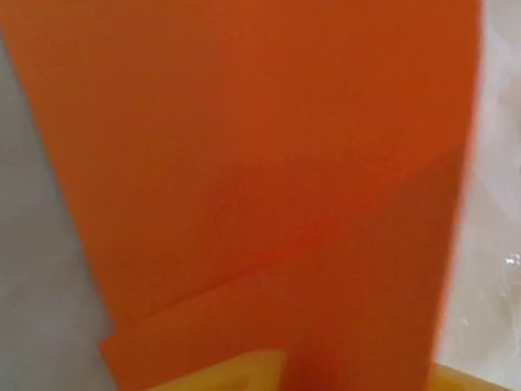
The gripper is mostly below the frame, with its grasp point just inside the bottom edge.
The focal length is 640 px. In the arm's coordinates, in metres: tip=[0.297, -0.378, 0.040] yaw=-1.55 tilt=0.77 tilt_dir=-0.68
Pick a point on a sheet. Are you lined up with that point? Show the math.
Sheet: at (245, 2)
Spot straight below the gripper: (269, 355)
Error right in the picture ~ -0.012 m
Error up in the picture ~ 0.058 m
Picture right, in the arm's axes = (cos(yaw), sin(yaw)) = (cos(-1.55), sin(-1.55)) = (0.021, -1.000)
Picture up, in the arm's axes = (-sin(yaw), cos(yaw)) = (1.000, 0.021)
Move = error right * picture right + error up * picture up = -0.012 * (0.021, -1.000) + 0.058 * (1.000, 0.021) = (0.058, 0.013) m
New position = tip + move = (0.297, -0.378) + (0.058, 0.013) = (0.355, -0.365) m
Length of the move = sqrt(0.058**2 + 0.013**2) = 0.059 m
Lined up (within 0.02 m)? 0.059 >= 0.02, so no
